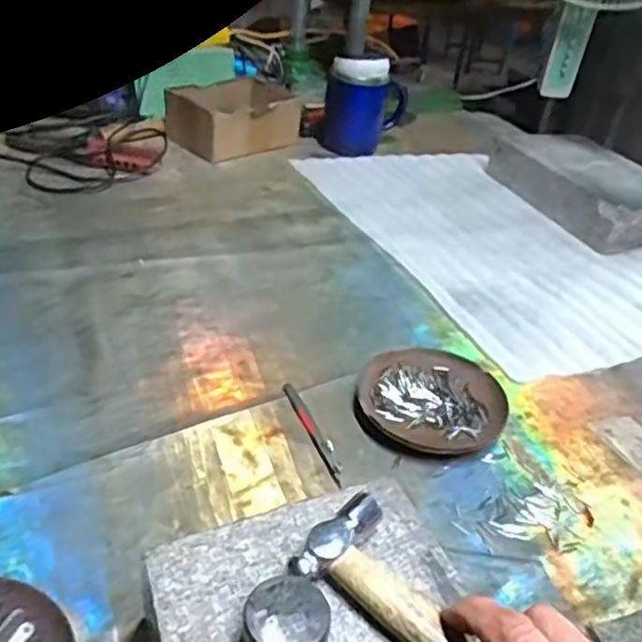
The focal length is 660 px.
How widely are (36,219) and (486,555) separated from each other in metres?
0.57

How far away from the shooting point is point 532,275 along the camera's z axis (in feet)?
2.34

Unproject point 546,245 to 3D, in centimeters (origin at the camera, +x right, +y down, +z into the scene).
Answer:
(26.4, -8.8, 77.7)

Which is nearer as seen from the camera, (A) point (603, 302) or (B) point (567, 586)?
(B) point (567, 586)

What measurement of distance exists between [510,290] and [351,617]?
1.480ft

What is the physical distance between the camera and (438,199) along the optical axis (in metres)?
0.86

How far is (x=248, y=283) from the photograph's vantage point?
25.76 inches

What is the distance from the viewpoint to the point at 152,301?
611 millimetres

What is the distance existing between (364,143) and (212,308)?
46.9cm

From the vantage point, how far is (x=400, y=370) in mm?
549

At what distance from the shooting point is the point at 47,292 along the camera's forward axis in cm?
60.5

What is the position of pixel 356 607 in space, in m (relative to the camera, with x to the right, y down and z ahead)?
(0.017, 0.136, 0.314)

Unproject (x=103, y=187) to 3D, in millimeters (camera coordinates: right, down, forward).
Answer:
(-263, -161, 800)

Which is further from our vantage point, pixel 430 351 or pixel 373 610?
pixel 430 351

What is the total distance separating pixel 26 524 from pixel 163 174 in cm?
53.3

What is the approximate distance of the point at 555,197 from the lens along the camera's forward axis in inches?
33.16

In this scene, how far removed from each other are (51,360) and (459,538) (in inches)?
13.47

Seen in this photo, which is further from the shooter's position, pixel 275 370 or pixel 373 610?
pixel 275 370

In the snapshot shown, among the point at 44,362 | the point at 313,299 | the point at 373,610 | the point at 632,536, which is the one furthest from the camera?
the point at 313,299

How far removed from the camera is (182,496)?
430 millimetres

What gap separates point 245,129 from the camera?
0.88 metres

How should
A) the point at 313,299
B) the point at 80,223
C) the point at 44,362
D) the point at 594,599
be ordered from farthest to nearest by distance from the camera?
the point at 80,223 → the point at 313,299 → the point at 44,362 → the point at 594,599

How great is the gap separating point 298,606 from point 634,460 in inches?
13.03
